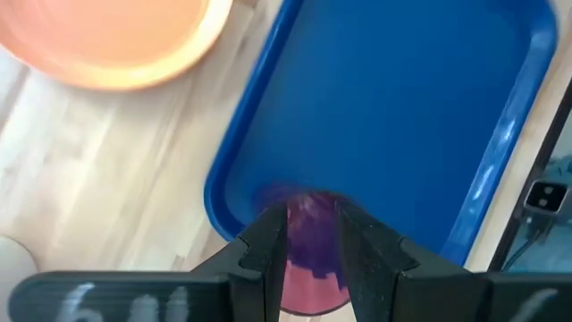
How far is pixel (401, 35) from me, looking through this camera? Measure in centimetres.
Somewhere near 37.3 centimetres.
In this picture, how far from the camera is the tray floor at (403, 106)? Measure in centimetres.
Roughly 38.2 centimetres from the viewpoint.
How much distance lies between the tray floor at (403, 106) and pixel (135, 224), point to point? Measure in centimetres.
Roughly 36.1 centimetres.
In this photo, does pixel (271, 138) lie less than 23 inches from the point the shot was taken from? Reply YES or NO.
YES.
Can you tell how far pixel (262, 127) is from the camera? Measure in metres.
About 0.347 metres from the camera.
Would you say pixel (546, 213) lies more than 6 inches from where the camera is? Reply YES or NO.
YES.
